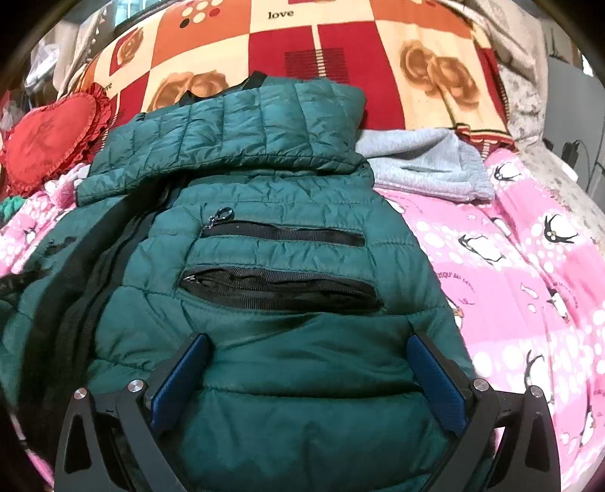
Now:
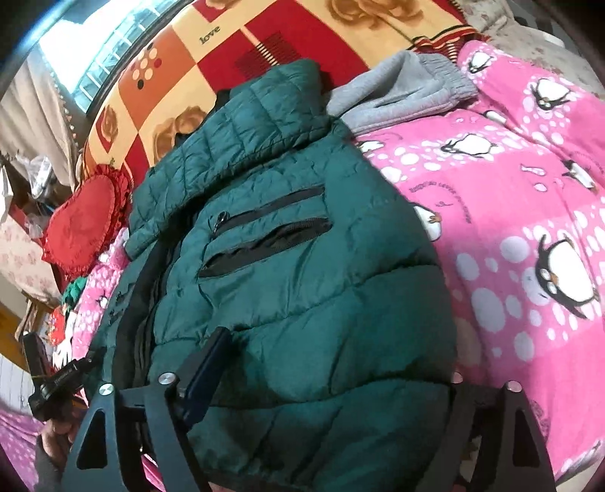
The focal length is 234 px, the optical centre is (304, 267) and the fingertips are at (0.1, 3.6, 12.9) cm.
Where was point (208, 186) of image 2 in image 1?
[206, 165]
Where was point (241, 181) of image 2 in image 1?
[245, 178]
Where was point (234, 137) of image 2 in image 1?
[258, 126]
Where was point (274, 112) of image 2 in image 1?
[312, 124]
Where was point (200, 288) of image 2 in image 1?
[185, 308]
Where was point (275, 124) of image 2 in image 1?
[308, 136]
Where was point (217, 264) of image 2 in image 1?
[214, 283]
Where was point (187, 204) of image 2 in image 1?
[172, 173]
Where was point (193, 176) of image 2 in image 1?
[192, 145]
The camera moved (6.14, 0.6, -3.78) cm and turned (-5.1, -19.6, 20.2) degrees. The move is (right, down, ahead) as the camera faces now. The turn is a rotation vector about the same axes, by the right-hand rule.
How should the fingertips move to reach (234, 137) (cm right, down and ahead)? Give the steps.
Same point in image 1: (258, 126)
Lens distortion: large, but it mostly cancels out here
With the camera's turn undone = (258, 126) rotated by (5.1, 19.6, -20.2) degrees = (287, 115)
Parallax in x = 287 - 234 = 53 px
Pixels from centre = 287 - 304 = -17 px
Depth = (focal length × move right - pixels from centre × move ahead) / parallax = (234 × 6.14 - (-17) × (-3.78)) / 53 = (1436.76 - 64.26) / 53 = 1372.5 / 53 = 25.9 cm
Right of the camera ≈ -9.1 cm
Down from the camera ≈ -16.8 cm
From the fingertips = (right, down, depth) - fingertips = (-9.1, -16.8, 25.9) - (0.1, 3.6, 12.9) = (-9.2, -20.4, 13.0) cm
Is that point where the fingertips would close? no
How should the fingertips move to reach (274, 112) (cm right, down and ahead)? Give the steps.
Same point in image 1: (312, 124)
Lens distortion: large, but it mostly cancels out here
With the camera's turn undone = (312, 124) rotated by (5.1, 19.6, -20.2) degrees = (337, 80)
Parallax in x = 337 - 274 = 63 px
Pixels from centre = 337 - 304 = 33 px
Depth = (focal length × move right - pixels from centre × move ahead) / parallax = (234 × 6.14 - 33 × (-3.78)) / 63 = (1436.76 - (-124.74)) / 63 = 1561.5 / 63 = 24.8 cm
Right of the camera ≈ -3.8 cm
Down from the camera ≈ -19.6 cm
From the fingertips = (right, down, depth) - fingertips = (-3.8, -19.6, 24.8) - (0.1, 3.6, 12.9) = (-3.9, -23.2, 11.9) cm
Is that point where the fingertips would close? no
